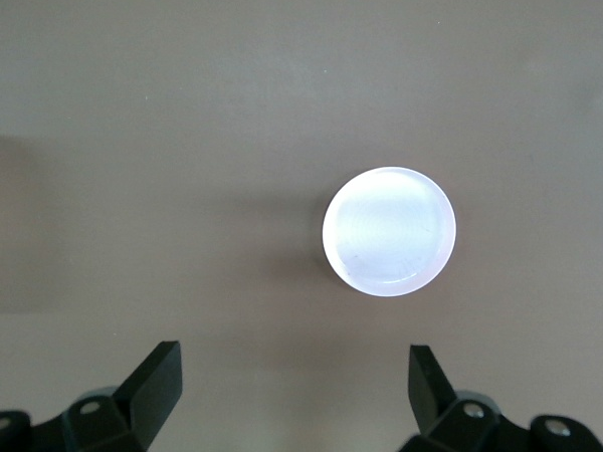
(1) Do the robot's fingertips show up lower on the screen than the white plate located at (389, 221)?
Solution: yes
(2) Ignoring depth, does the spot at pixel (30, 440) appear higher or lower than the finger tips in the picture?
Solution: lower
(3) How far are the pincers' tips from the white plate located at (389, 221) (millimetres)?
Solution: roughly 404 millimeters
